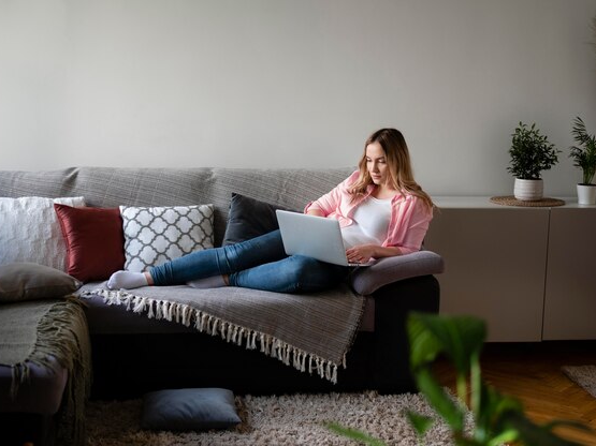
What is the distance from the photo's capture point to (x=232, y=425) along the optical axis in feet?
9.30

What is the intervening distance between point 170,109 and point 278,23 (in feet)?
2.15

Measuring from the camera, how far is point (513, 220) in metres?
3.80

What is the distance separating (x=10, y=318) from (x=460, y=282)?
1988mm

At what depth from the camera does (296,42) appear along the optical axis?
4.01m

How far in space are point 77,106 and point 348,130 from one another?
1.28m

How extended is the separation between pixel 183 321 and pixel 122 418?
1.29 ft

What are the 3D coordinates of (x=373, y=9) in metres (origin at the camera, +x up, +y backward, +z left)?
(1.02, -4.04, -0.36)

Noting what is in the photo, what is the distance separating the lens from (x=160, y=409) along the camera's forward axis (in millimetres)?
2853

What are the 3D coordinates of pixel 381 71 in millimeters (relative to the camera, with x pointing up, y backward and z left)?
(736, -4087, -406)

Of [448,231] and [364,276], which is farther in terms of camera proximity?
[448,231]

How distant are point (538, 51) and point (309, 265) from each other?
1819 mm

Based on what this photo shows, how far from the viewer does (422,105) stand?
4133mm

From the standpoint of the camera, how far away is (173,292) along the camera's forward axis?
125 inches

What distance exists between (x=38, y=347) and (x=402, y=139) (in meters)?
1.71

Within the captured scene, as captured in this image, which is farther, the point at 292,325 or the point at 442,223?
the point at 442,223

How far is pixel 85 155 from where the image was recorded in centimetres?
396

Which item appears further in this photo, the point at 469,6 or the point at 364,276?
the point at 469,6

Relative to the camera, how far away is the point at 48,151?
395cm

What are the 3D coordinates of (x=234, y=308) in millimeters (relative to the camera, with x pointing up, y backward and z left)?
(-313, -3093, 232)

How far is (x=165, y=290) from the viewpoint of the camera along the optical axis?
126 inches
